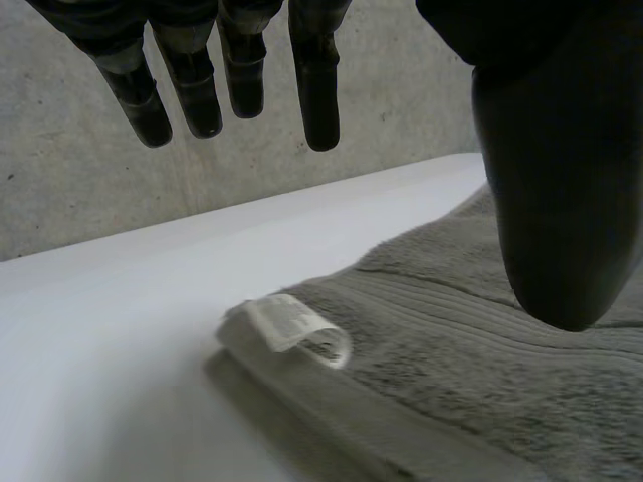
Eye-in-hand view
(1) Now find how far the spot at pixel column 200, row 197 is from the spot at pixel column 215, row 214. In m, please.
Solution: About 0.043 m.
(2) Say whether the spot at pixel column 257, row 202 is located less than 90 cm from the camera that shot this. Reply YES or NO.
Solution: YES.
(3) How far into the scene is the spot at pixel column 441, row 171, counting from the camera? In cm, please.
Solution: About 75.2 cm.
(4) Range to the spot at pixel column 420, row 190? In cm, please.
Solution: About 61.6 cm.
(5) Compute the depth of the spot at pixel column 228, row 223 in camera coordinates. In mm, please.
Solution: About 551 mm.
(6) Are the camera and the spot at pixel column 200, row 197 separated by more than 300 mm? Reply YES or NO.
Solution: YES.
